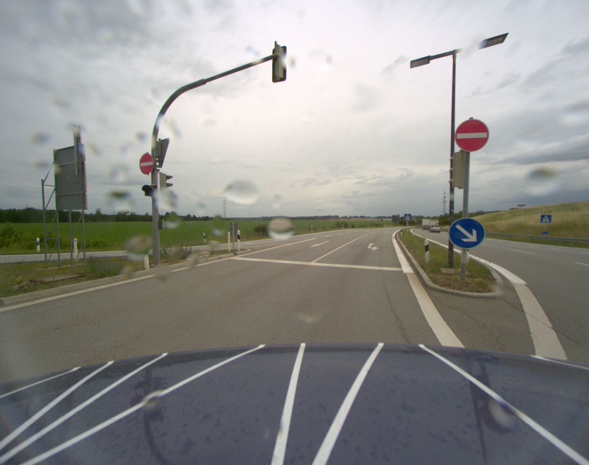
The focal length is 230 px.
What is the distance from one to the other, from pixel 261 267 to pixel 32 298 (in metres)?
5.78

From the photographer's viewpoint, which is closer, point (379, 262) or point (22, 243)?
point (379, 262)

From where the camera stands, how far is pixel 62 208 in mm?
9139

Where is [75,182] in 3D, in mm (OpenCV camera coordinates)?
(-7827, -1807, 8586)

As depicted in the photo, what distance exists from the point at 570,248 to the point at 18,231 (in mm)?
44895

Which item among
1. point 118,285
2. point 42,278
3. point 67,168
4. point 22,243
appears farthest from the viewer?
point 22,243

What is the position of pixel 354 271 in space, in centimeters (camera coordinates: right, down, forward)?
(215, 138, 812)

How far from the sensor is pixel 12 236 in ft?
64.4

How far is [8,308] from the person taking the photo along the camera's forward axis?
4.78m

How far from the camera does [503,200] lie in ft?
16.2

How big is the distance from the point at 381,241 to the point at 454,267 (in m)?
13.5

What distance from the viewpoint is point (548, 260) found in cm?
1044

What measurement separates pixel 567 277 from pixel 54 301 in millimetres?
13949

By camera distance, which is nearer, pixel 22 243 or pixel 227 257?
pixel 227 257

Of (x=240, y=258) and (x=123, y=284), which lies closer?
(x=123, y=284)

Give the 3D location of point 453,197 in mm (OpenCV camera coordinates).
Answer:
(5257, -1153, 7350)

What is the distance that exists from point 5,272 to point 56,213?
2918 mm

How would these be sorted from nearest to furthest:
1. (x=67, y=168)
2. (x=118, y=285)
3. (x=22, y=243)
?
(x=118, y=285), (x=67, y=168), (x=22, y=243)

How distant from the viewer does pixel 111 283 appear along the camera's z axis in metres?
6.44

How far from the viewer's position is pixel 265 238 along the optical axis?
2337cm

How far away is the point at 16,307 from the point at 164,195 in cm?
486

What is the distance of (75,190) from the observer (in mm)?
8641

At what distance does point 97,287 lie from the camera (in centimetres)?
616
